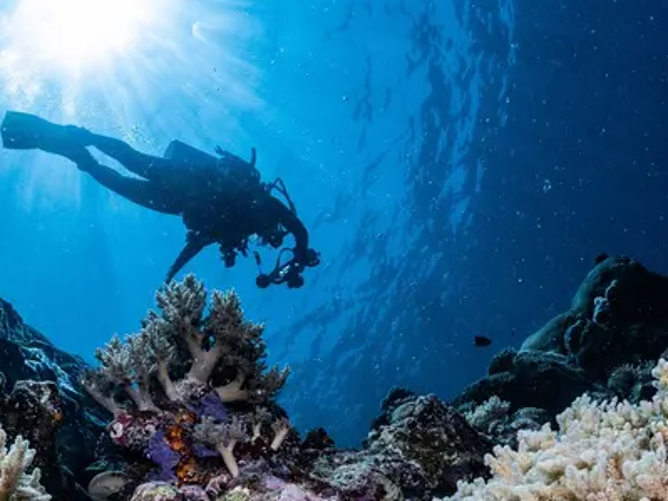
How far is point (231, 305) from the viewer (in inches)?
223

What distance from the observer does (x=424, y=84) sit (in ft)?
136

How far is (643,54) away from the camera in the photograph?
151 ft

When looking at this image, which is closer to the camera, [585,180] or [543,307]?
[585,180]

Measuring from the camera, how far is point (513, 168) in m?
52.9

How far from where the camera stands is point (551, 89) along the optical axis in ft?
155

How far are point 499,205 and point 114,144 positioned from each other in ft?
160

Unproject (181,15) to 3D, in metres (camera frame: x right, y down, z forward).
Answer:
(-8.83, -13.42, 33.20)

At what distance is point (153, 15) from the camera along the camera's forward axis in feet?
107

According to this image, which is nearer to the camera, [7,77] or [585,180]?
[7,77]

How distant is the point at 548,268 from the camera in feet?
211

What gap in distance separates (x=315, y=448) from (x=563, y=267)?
63812 mm

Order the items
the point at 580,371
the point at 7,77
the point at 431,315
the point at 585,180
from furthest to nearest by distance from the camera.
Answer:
the point at 431,315 > the point at 585,180 > the point at 7,77 > the point at 580,371

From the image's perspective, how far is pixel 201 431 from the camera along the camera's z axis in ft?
14.6

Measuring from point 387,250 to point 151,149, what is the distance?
24.6 meters

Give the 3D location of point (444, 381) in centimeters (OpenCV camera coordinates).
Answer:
(1368, 1652, 7294)

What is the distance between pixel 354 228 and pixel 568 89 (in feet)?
67.7

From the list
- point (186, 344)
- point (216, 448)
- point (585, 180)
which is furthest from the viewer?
point (585, 180)

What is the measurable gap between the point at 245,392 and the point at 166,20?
32.3m

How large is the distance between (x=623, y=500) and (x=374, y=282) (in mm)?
59466

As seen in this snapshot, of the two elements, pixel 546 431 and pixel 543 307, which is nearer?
pixel 546 431

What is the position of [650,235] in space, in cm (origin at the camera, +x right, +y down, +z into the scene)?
(3128, -130, 6104)

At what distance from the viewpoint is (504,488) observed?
2379 mm
